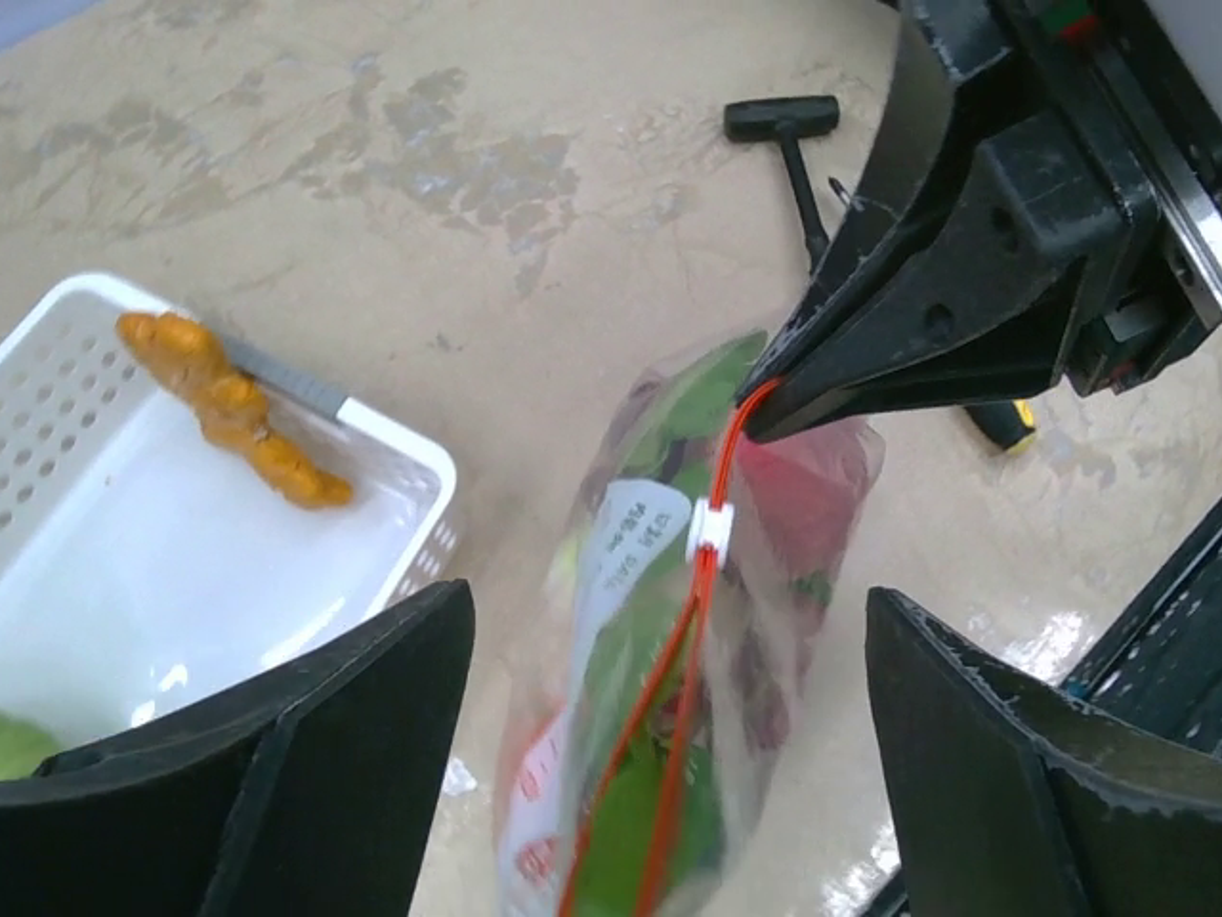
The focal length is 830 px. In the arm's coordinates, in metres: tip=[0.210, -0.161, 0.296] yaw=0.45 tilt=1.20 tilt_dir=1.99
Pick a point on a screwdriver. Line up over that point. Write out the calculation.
Screwdriver: pixel (997, 425)
Where the gripper would land: (651, 707)
Error right in the image ≈ 0.189 m
Error up in the image ≈ 0.152 m
Image right, in the arm's axes = (cos(yaw), sin(yaw)) = (cos(0.45), sin(0.45)) = (0.900, 0.435)
Image up, in the arm's axes = (-sin(yaw), cos(yaw)) = (-0.435, 0.900)
Move = error right × image right + error up × image up = 0.189 × (0.900, 0.435) + 0.152 × (-0.435, 0.900) = (0.104, 0.219) m
Target = tip + move = (0.210, -0.161) + (0.104, 0.219) = (0.314, 0.058) m
Distance to move = √(0.104² + 0.219²) = 0.242 m
Lined up before moving (within 0.02 m)? 0.242 ≥ 0.02, so no
